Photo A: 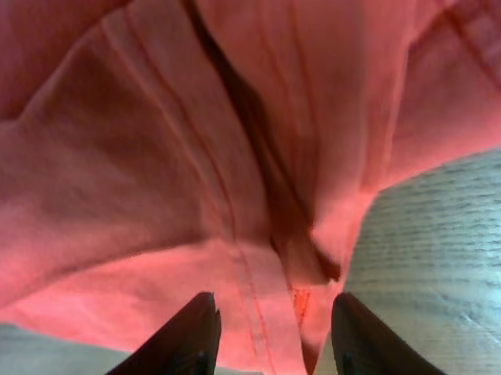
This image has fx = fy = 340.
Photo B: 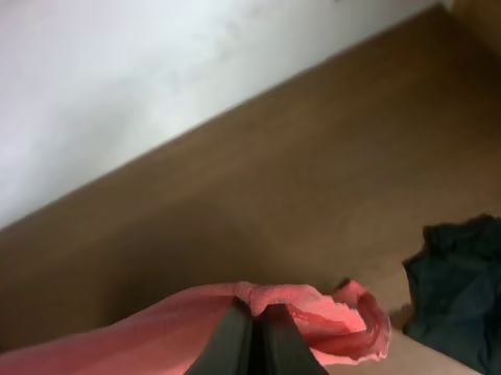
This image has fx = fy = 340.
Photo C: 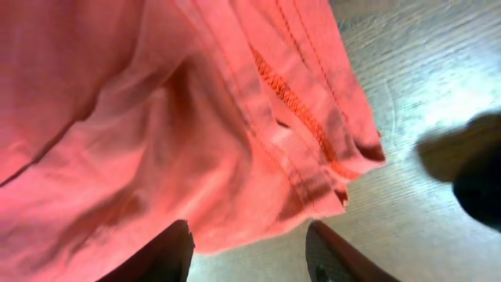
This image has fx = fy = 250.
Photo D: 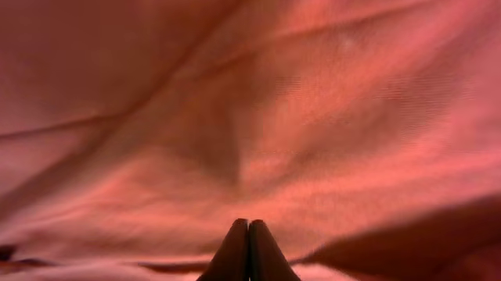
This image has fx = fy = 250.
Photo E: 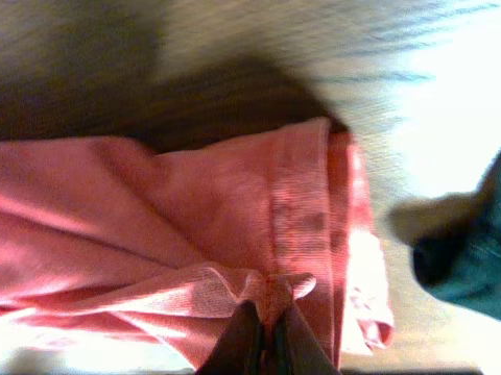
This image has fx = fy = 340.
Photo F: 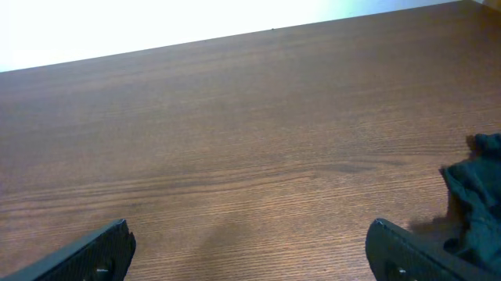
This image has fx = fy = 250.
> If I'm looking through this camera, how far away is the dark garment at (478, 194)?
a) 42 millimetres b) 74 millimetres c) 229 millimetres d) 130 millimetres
c
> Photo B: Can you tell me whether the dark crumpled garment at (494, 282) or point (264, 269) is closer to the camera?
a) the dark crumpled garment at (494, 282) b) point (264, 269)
a
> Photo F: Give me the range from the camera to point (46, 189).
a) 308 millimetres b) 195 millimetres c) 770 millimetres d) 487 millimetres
a
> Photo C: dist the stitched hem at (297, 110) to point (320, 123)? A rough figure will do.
13 millimetres
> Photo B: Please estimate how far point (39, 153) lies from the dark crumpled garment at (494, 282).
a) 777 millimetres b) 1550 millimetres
a
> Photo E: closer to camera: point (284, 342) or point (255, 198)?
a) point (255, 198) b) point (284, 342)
b
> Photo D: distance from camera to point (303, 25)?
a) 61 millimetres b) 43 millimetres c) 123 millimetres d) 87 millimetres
d
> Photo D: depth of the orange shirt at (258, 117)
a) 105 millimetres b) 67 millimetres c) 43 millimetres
a
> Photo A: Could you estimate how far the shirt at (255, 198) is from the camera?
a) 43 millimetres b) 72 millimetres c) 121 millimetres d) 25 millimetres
c
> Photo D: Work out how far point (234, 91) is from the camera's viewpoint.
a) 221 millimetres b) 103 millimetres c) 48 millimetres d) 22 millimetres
b
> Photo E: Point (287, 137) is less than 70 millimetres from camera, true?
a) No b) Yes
a
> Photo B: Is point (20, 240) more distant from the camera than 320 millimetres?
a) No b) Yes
b
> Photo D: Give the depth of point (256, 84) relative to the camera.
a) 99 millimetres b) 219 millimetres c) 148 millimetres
a
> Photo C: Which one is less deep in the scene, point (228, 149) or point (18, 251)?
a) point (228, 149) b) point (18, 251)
a
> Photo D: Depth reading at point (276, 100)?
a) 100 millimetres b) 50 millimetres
a
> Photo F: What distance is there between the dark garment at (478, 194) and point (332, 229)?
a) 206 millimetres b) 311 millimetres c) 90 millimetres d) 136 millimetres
d
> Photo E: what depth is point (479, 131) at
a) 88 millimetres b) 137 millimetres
b
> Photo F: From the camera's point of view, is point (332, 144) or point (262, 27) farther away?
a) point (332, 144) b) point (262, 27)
b
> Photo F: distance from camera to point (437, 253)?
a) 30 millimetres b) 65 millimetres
b
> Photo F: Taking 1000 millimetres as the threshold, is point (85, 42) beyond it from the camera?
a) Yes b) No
b
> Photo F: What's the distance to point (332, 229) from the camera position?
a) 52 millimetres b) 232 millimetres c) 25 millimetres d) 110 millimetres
b
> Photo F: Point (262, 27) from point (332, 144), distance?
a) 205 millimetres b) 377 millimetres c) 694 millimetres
b
